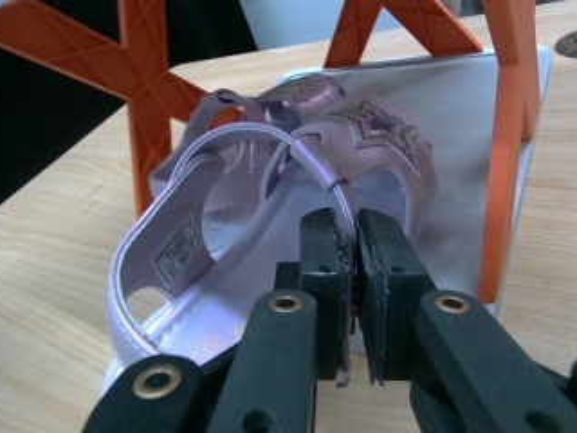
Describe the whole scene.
A black gripper is closed around the strap of a shiny, light purple sandal with a star decoration at the front. Another sandal like it sits just behind, on a flat white surface with orange supports. All of this is on a light wooden tabletop.
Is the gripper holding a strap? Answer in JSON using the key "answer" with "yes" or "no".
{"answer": "yes"}
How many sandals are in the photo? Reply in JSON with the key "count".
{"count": 2}
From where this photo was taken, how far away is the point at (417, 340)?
Approx. 7 cm
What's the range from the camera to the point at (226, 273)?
Approx. 18 cm
